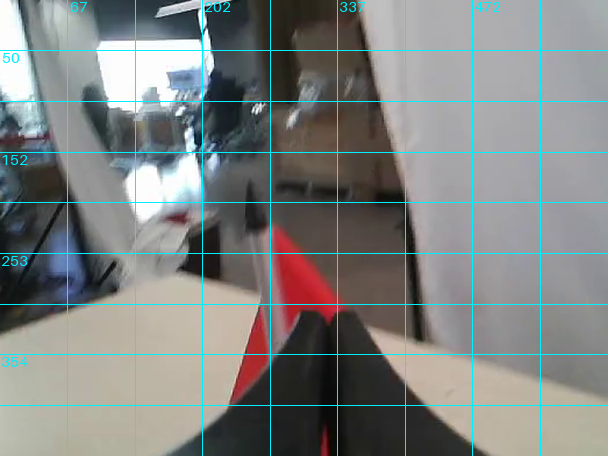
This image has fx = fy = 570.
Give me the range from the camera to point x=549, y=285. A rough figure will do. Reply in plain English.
Depth: 1.01 meters.
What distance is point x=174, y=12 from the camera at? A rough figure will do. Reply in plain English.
Approximately 5.20 meters.
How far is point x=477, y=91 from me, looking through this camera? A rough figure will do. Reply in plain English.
0.97 meters.
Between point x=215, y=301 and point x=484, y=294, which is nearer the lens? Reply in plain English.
Point x=215, y=301 sits closer.
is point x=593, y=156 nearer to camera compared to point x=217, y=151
Yes
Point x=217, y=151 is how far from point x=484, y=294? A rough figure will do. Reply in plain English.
roughly 4.29 meters
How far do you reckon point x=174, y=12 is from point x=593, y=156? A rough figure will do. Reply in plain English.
4.96 meters or so.
